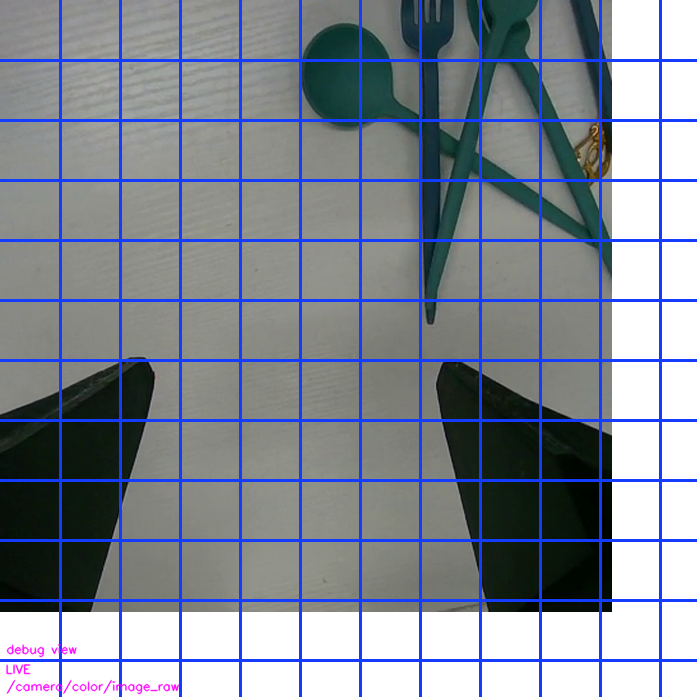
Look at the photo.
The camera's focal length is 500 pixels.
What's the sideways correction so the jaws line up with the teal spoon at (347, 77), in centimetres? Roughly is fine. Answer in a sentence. The arm's lateral step to align the jaws with the teal spoon at (347, 77) is 2 cm right.
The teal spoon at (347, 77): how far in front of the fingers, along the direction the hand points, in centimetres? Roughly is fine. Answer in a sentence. The axial distance from the jaws to the teal spoon at (347, 77) is 14 cm.
